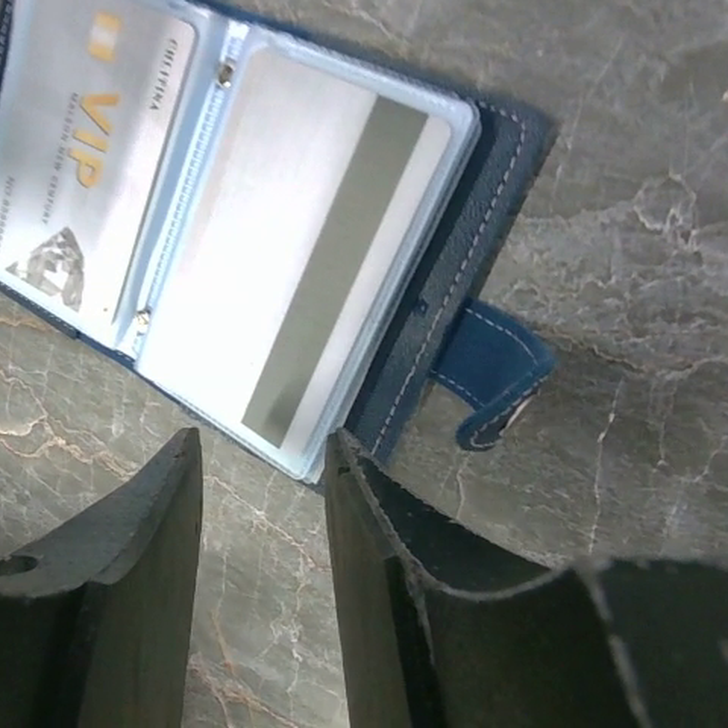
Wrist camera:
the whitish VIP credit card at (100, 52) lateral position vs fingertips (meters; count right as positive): -0.044
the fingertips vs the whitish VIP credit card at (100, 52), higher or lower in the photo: lower
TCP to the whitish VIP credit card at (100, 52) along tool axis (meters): 0.095
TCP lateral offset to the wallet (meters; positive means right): -0.004
